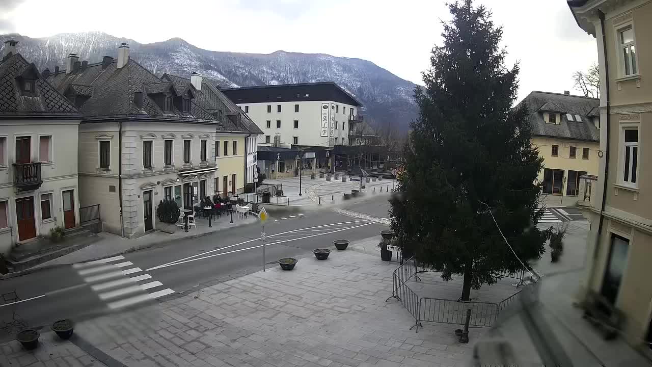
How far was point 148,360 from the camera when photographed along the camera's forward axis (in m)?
9.80

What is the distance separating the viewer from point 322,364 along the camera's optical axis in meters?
9.45

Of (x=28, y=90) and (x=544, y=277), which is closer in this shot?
(x=544, y=277)

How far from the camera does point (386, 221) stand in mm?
30891

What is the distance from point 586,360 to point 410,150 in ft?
31.7

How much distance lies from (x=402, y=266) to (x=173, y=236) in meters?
13.8

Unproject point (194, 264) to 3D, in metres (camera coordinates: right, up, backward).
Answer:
(-5.92, -3.63, -18.48)

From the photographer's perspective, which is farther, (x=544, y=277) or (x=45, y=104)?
(x=45, y=104)

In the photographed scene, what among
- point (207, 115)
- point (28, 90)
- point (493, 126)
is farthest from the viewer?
point (207, 115)

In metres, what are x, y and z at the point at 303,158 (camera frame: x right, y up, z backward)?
(-3.33, 3.71, -60.41)

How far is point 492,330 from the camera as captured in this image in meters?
3.78

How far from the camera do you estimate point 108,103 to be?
23812 mm

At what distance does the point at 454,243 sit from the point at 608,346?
26.4 feet

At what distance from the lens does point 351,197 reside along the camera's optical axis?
140 feet

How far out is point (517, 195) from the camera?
10453 millimetres

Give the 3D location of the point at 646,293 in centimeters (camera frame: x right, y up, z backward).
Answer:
(219, -75, -281)

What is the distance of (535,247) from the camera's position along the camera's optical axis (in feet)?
34.4

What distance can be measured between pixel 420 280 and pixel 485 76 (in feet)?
26.0

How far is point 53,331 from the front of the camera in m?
11.3

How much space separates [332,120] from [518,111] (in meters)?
56.9

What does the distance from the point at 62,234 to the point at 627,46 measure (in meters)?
22.9

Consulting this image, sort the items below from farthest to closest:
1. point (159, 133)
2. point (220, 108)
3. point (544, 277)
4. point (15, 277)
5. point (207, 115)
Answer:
point (220, 108) → point (207, 115) → point (159, 133) → point (15, 277) → point (544, 277)
